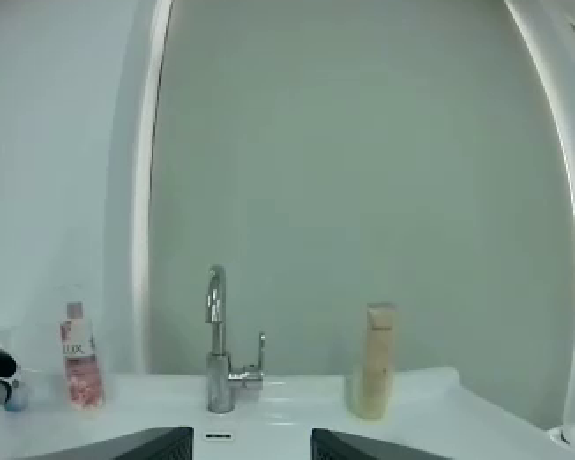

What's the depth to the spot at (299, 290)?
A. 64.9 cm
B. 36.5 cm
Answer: A
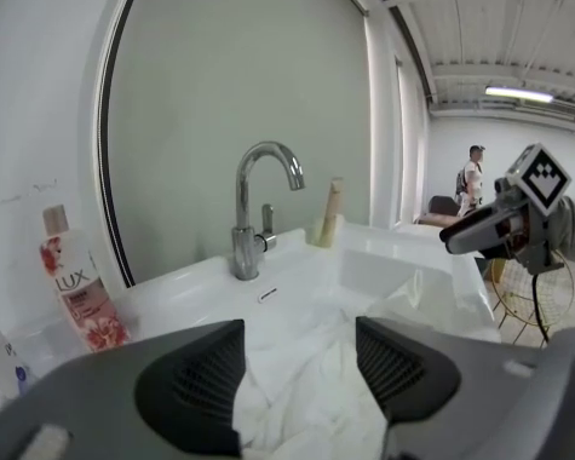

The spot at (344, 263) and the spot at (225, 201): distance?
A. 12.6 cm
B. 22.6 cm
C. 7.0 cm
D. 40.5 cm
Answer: D
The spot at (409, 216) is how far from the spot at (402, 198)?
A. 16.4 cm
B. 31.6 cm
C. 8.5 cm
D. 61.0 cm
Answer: B
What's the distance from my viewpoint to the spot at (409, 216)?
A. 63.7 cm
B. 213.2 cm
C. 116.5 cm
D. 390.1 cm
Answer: B
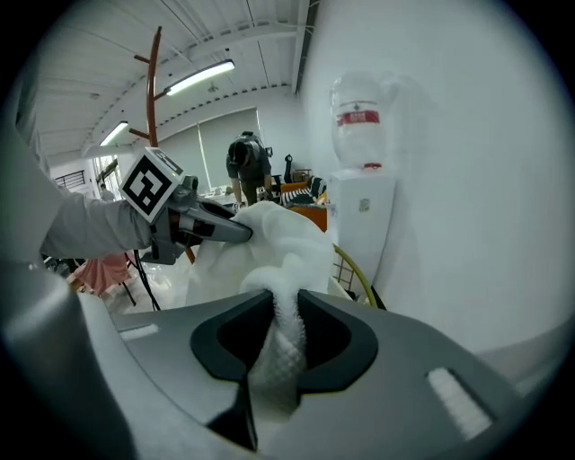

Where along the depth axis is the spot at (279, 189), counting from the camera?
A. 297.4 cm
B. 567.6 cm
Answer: A
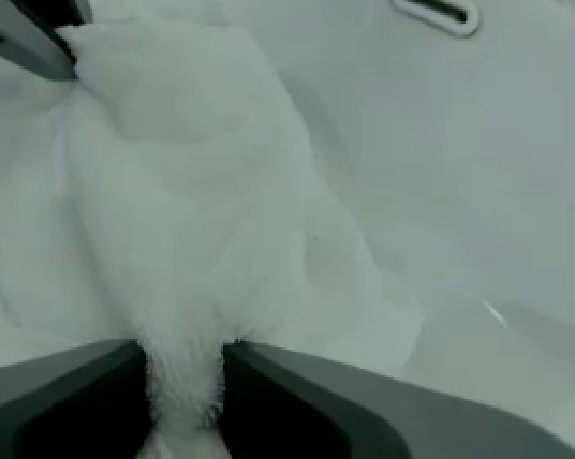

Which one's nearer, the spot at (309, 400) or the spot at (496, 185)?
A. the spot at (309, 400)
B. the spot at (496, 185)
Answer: A
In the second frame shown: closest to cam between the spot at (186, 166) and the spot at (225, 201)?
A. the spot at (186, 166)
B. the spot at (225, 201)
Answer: A
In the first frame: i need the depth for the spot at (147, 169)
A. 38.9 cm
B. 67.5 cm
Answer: B
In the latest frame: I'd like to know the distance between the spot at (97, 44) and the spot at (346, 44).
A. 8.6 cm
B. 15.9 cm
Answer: B
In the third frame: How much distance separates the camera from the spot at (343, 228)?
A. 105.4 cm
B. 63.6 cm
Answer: B
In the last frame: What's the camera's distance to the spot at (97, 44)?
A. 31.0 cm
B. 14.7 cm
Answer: B
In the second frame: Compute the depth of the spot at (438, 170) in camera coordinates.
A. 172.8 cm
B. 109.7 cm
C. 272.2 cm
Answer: C
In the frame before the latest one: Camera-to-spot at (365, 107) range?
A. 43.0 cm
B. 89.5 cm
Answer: A
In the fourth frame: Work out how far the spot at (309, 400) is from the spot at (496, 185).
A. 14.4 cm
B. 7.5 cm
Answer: A
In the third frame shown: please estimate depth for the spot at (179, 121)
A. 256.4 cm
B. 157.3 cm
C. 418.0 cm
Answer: A
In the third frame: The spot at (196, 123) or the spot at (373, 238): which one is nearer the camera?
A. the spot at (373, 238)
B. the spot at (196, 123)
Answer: A
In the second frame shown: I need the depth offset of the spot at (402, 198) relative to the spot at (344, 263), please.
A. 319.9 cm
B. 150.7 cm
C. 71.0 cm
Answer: B
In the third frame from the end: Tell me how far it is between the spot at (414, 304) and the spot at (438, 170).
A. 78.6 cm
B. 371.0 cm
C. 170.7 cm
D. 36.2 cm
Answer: B
